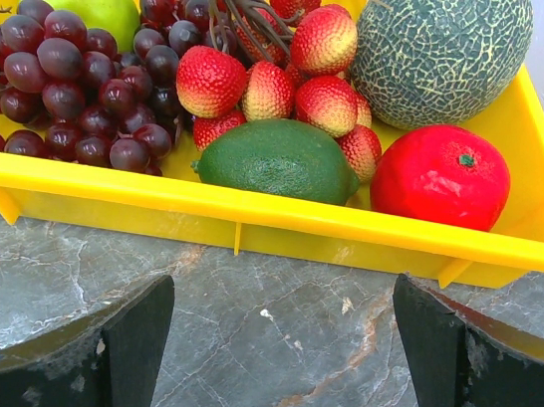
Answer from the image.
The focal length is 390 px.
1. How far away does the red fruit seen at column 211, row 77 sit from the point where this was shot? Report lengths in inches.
About 8.3 in.
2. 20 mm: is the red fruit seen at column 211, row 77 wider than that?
Yes.
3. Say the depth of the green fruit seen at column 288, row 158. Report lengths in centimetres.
About 19.9 cm.
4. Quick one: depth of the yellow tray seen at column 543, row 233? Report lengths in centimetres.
About 22.2 cm.
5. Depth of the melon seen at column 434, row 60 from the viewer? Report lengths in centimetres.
About 23.0 cm.
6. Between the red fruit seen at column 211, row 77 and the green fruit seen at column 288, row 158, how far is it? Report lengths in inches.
About 2.5 in.
